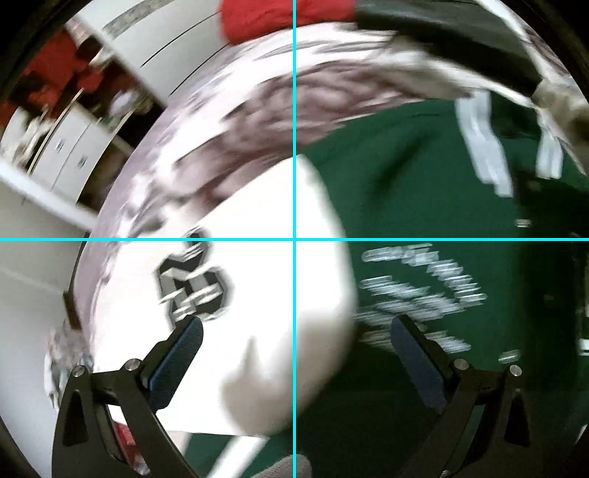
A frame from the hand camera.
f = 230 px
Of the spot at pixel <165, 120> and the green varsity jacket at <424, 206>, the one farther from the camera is the spot at pixel <165, 120>.
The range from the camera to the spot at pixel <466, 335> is 11.1 cm.
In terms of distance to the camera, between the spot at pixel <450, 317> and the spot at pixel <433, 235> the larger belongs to the spot at pixel <433, 235>.
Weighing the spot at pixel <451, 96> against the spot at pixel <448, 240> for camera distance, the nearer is the spot at pixel <448, 240>.
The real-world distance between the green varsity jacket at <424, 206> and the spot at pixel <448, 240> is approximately 3.5 cm.
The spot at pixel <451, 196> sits 15.2 cm from the camera.
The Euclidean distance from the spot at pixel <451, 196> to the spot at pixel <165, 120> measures 75.2 cm.
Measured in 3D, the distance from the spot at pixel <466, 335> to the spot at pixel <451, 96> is 29.7 cm.
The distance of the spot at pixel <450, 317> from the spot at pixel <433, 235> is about 6.3 cm.
